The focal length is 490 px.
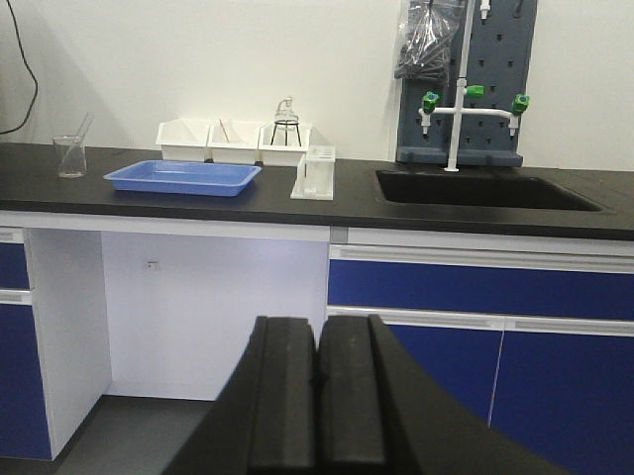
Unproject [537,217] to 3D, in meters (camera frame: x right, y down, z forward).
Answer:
(0.467, -0.014, 1.050)

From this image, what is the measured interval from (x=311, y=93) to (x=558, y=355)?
3.521ft

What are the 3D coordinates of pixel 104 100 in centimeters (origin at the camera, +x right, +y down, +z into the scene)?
(-72.8, -42.3, 169.3)

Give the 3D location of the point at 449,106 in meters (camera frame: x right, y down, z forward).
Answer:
(0.433, -0.386, 1.617)

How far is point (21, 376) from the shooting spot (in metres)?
1.177

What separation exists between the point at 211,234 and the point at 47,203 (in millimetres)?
339

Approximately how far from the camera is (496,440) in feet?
0.237

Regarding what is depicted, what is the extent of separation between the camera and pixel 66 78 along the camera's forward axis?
5.505 feet

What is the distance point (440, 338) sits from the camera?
42.81 inches

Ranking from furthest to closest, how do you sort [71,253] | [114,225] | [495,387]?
[71,253] > [495,387] > [114,225]

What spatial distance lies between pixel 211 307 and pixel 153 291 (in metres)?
0.180

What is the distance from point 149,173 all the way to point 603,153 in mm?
1470

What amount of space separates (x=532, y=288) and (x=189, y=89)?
1.234m

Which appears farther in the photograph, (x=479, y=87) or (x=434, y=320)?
(x=479, y=87)

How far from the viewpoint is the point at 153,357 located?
1539mm

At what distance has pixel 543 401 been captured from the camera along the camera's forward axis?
43.88 inches

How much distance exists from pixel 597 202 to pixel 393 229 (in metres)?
0.572

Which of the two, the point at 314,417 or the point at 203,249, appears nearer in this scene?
the point at 314,417

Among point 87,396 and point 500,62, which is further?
point 500,62

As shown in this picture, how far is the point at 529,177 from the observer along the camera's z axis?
1.491m

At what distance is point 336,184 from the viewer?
1.286 metres

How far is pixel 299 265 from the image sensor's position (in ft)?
4.727

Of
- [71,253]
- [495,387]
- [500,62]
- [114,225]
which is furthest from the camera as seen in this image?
[500,62]
